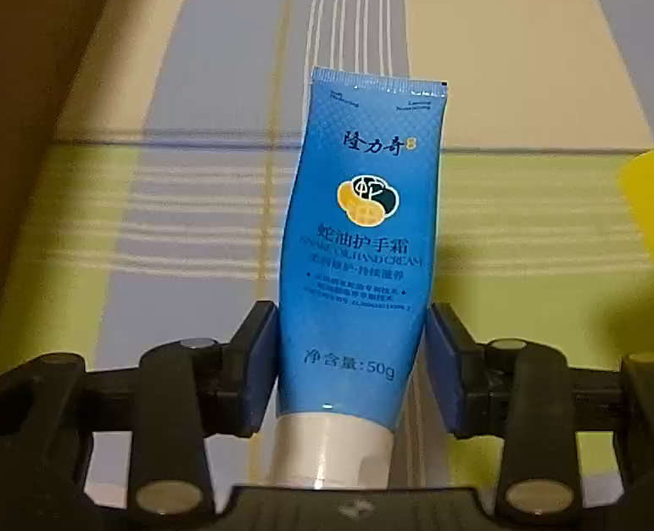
Question: Can you estimate how far the spot at pixel (125, 413) is from the tube near (365, 219)? [centimeters] Roughly is fine. Don't use digits.
Answer: nine centimetres

Question: How much further away from here is the spot at pixel (212, 249) than the tube near (365, 219)? [centimeters] Roughly is fine. Don't use digits.
Answer: thirteen centimetres

Question: Is the spot at pixel (125, 413) nearer to the camera than the spot at pixel (478, 156), or the other way round?
Answer: the spot at pixel (125, 413)

Question: camera to the spot at pixel (107, 278) distance pls
[centimeters] Roughly is fine. Don't use digits.
Answer: twenty-eight centimetres

Question: how far apart the spot at pixel (212, 249) and the spot at pixel (478, 156)
[centimeters] Roughly is fine. Don't use digits.
Answer: fifteen centimetres

Question: closer one? the spot at pixel (460, 43) / the spot at pixel (469, 168)
Answer: the spot at pixel (469, 168)

Question: What is the distance between the camera and the spot at pixel (557, 167)? [centimeters] Roughly is fine. Don't use digits.
Answer: thirty-two centimetres

